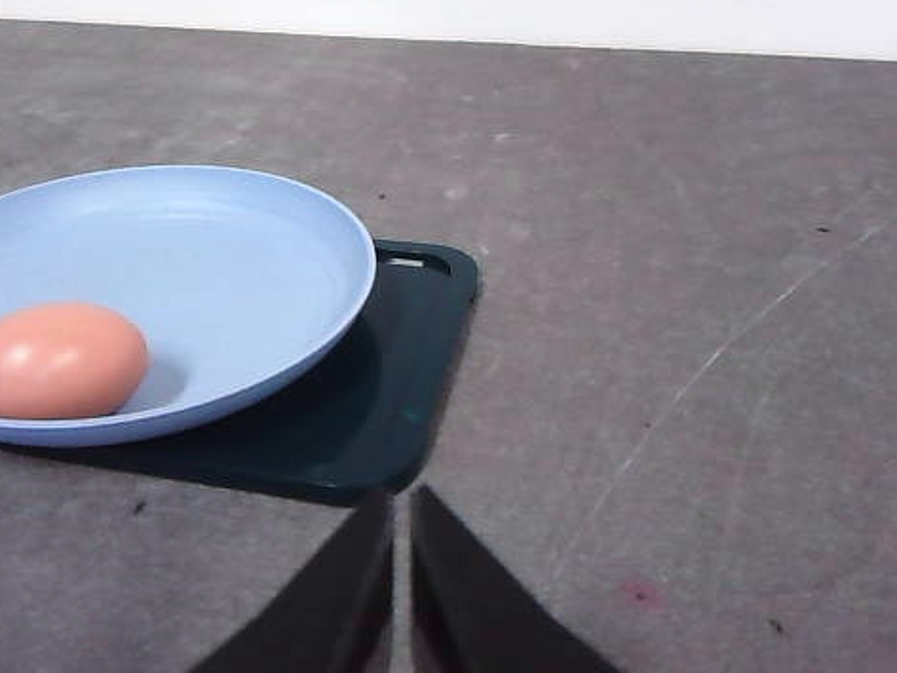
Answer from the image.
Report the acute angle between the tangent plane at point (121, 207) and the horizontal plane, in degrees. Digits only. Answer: 34
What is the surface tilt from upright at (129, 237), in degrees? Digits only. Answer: 78
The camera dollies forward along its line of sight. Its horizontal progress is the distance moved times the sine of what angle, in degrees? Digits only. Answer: 55
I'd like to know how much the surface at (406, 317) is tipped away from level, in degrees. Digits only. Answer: 1
